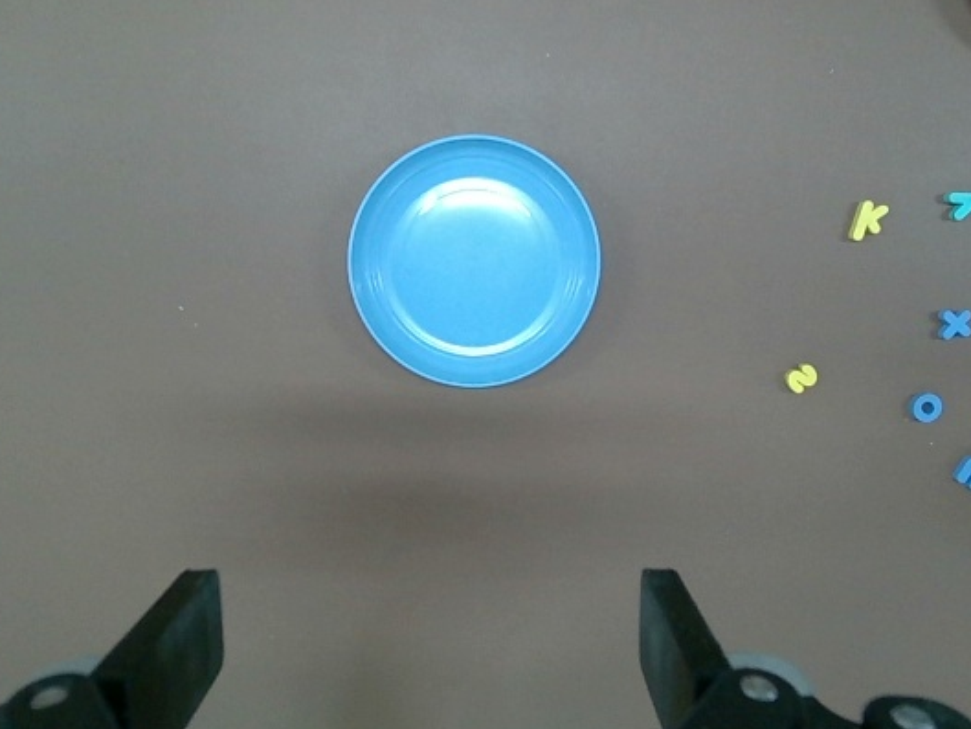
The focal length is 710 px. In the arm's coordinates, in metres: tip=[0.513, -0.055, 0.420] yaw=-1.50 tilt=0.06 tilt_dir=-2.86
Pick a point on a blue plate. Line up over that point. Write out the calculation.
Blue plate: at (474, 239)
Spot straight below the gripper: (459, 319)
Error right in the picture ≈ 0.014 m
Error up in the picture ≈ 0.064 m
Picture right, in the arm's axes = (cos(yaw), sin(yaw)) = (cos(-1.50), sin(-1.50)) = (0.071, -0.997)
Picture up, in the arm's axes = (-sin(yaw), cos(yaw)) = (0.997, 0.071)
Move = error right · picture right + error up · picture up = 0.014 · (0.071, -0.997) + 0.064 · (0.997, 0.071) = (0.065, -0.009) m
Target = tip + move = (0.513, -0.055) + (0.065, -0.009) = (0.578, -0.064) m
Length of the move = √(0.065² + (-0.009)²) = 0.066 m
Lined up already (within 0.02 m)? 0.066 ≥ 0.02, so no
